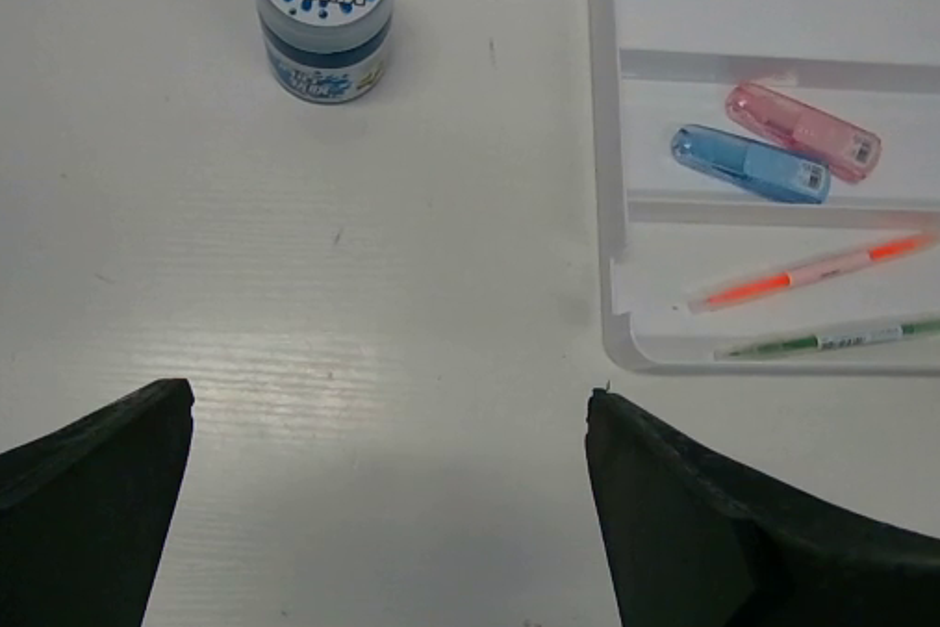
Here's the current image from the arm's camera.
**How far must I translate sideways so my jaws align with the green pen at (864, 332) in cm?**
24.3 cm right

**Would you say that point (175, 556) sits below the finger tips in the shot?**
yes

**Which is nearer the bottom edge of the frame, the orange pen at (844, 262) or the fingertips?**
the fingertips

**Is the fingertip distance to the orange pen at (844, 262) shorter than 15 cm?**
no

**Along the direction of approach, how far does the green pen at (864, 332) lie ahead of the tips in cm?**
15.7 cm

